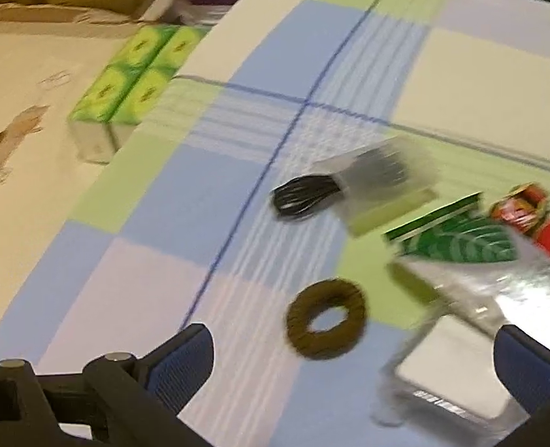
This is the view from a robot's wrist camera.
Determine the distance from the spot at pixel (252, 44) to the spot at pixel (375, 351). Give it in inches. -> 12.5
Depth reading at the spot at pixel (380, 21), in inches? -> 18.6
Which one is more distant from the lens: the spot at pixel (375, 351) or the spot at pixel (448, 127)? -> spot at pixel (448, 127)
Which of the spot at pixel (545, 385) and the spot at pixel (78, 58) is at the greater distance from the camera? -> spot at pixel (78, 58)
